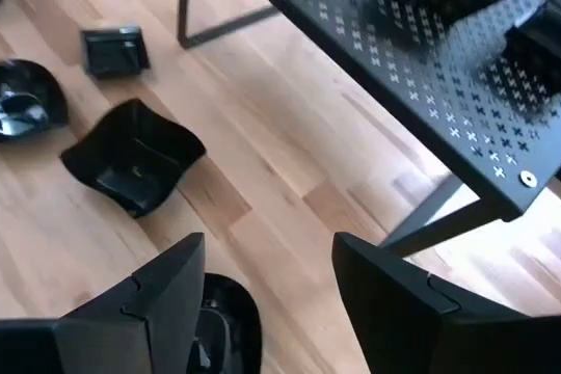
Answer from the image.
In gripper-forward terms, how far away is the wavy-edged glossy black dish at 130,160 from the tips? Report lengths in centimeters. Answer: 19.5
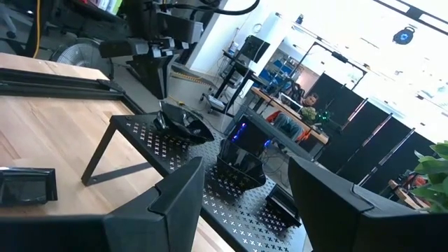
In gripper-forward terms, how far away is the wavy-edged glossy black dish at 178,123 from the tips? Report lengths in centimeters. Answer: 24.9
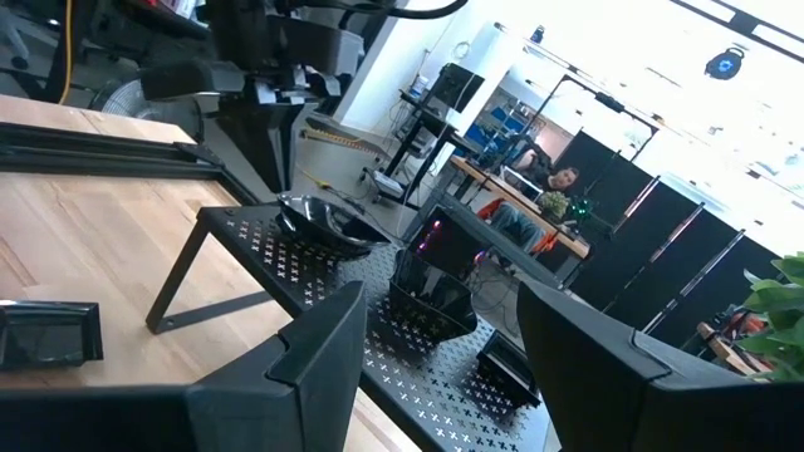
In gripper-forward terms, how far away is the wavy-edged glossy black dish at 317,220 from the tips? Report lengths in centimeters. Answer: 26.2
